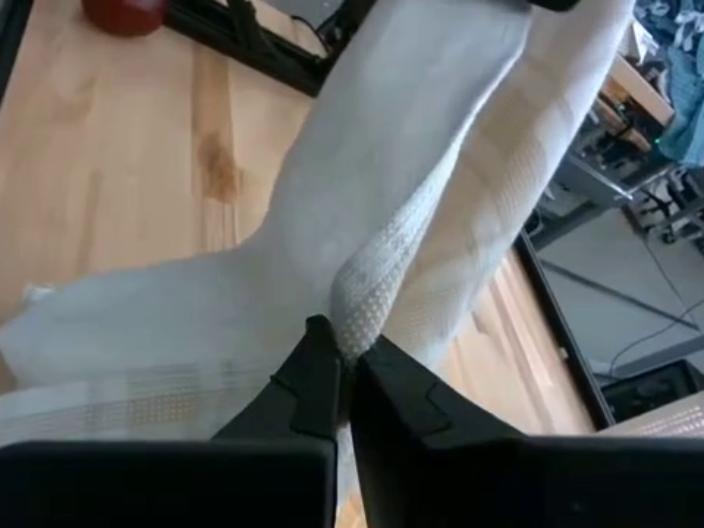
By how much does the camera's distance to the spot at pixel [619, 131] exceed its distance to the spot at pixel [66, 305]?
Options: 2.78 m | 4.34 m | 6.78 m | 10.57 m
Answer: 2.78 m
what depth is the spot at pixel [690, 238] at
Options: 9.58 m | 5.16 m
Answer: 5.16 m
Give me the direct distance from the spot at pixel [156, 159] to the spot at pixel [698, 197].
Options: 5.79 m | 10.86 m | 3.09 m
Answer: 5.79 m
Say how far the spot at pixel [452, 280] is from the spot at pixel [690, 238].
Options: 6.07 m | 4.17 m
Answer: 6.07 m
Tell me the distance between the camera and the spot at pixel [93, 123].
Options: 0.14 m | 0.09 m | 0.38 m | 0.23 m
Answer: 0.38 m
Report the depth value at the spot at pixel [156, 159].
Options: 0.59 m | 0.41 m
Answer: 0.41 m
In this picture, how far from the camera is the spot at pixel [698, 197]?
Options: 3.45 m | 4.95 m
Answer: 4.95 m
Compute the norm of the vector from the spot at pixel [93, 123] to the spot at pixel [619, 131].
Options: 7.11 m | 15.31 m | 1.53 m | 3.30 m
Answer: 3.30 m
